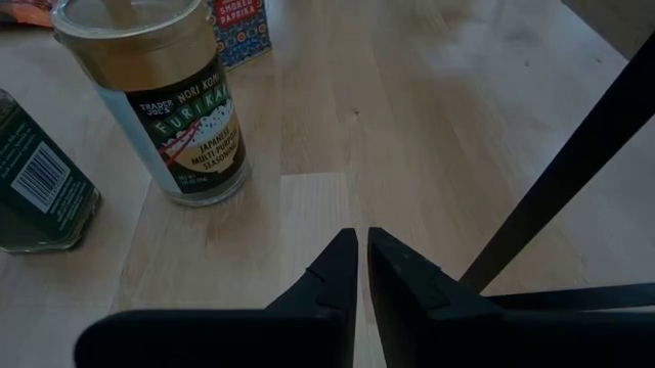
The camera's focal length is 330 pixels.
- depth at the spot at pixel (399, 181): 9.0in
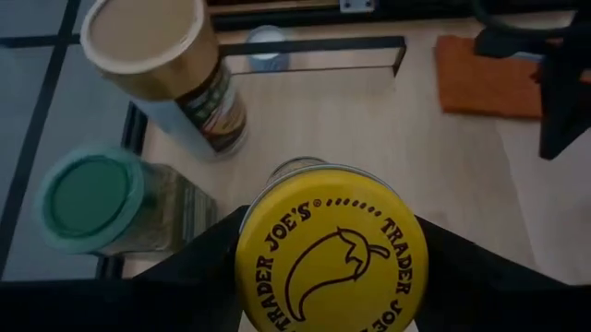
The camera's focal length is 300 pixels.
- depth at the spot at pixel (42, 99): 56.4in
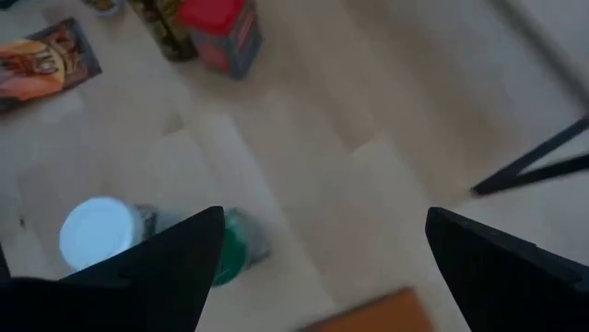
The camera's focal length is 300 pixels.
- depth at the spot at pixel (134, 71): 12.9in
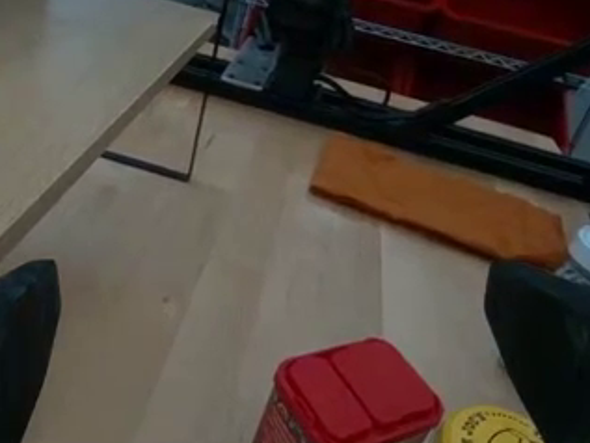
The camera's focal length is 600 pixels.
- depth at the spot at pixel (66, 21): 13.8in
